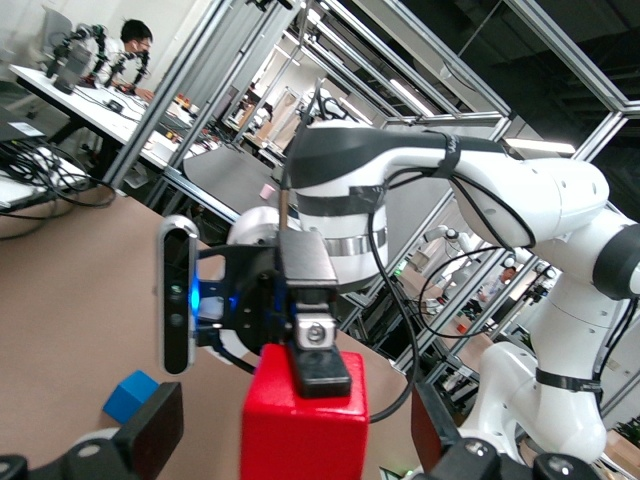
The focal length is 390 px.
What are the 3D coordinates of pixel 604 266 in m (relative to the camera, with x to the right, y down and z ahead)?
(0.384, 0.030, 0.524)

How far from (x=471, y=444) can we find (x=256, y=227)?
33.6cm

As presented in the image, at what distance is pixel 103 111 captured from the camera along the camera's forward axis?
182.9cm

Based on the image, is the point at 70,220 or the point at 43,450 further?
the point at 70,220

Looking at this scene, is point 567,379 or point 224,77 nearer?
point 567,379

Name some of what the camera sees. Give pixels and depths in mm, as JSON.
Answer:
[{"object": "red block", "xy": [303, 424], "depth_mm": 175}]

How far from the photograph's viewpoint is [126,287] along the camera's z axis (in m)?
0.804

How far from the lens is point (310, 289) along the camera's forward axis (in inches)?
8.58

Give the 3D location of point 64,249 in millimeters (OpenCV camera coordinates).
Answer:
(-524, 10, 778)

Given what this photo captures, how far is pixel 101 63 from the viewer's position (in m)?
2.053

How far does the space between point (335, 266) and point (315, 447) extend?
0.234m

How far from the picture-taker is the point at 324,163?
383 millimetres

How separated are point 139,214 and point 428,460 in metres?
1.177

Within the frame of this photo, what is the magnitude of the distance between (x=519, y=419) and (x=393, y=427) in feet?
1.331

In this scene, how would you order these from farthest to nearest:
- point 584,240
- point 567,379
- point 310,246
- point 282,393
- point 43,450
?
1. point 567,379
2. point 584,240
3. point 43,450
4. point 310,246
5. point 282,393

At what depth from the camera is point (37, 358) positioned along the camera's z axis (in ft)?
1.762

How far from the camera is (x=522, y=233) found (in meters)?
0.473

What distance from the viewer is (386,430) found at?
100.1 centimetres
